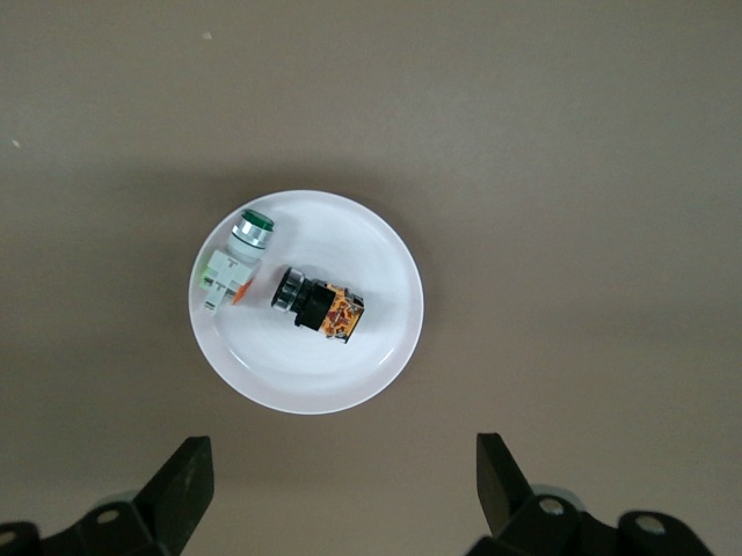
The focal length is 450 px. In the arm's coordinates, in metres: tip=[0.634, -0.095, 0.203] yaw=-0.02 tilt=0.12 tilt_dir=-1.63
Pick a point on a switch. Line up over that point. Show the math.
Switch: pixel (319, 304)
Where the gripper would land: (358, 301)
Gap right in the image ~ -0.029 m
Gap up in the image ~ 0.000 m
Image right, in the arm's axes = (cos(yaw), sin(yaw)) = (cos(-0.02), sin(-0.02)) = (1.000, -0.020)
Image up, in the arm's axes = (-sin(yaw), cos(yaw)) = (0.020, 1.000)
Move = gap right * image right + gap up * image up = -0.029 * (1.000, -0.020) + 0.000 * (0.020, 1.000) = (-0.029, 0.001) m
Target = tip + move = (0.634, -0.095) + (-0.029, 0.001) = (0.605, -0.094) m
Distance to move = sqrt((-0.029)**2 + 0.001**2) = 0.029 m
Lined up to begin with (within 0.02 m)? 0.029 >= 0.02, so no
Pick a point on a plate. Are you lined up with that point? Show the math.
Plate: pixel (291, 371)
Where the gripper would land: (358, 301)
Gap right in the image ~ -0.060 m
Gap up in the image ~ -0.068 m
Image right, in the arm's axes = (cos(yaw), sin(yaw)) = (cos(-0.02), sin(-0.02)) = (1.000, -0.020)
Image up, in the arm's axes = (-sin(yaw), cos(yaw)) = (0.020, 1.000)
Move = gap right * image right + gap up * image up = -0.060 * (1.000, -0.020) + (-0.068) * (0.020, 1.000) = (-0.061, -0.067) m
Target = tip + move = (0.634, -0.095) + (-0.061, -0.067) = (0.573, -0.162) m
Distance to move = sqrt((-0.061)**2 + (-0.067)**2) = 0.091 m
Lined up (within 0.02 m)? 0.091 >= 0.02, so no
